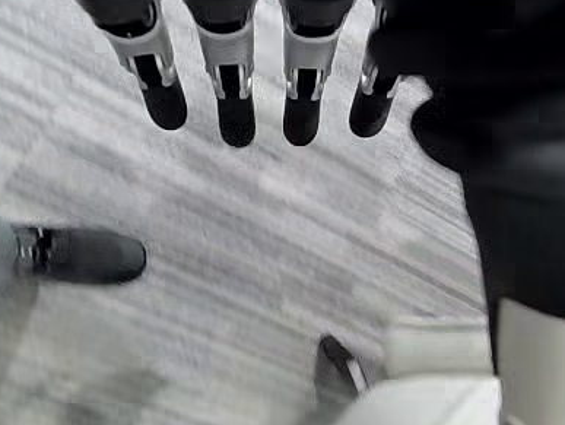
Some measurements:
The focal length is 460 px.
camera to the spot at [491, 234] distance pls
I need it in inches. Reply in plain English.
In this image, the depth of the spot at [491, 234] is roughly 3 inches.
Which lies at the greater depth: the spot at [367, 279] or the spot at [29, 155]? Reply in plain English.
Between the spot at [29, 155] and the spot at [367, 279], the one that lies farther from the camera is the spot at [367, 279].
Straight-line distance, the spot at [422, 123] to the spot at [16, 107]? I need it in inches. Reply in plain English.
The estimated distance from the spot at [16, 107] to the spot at [422, 123] is 22 inches.
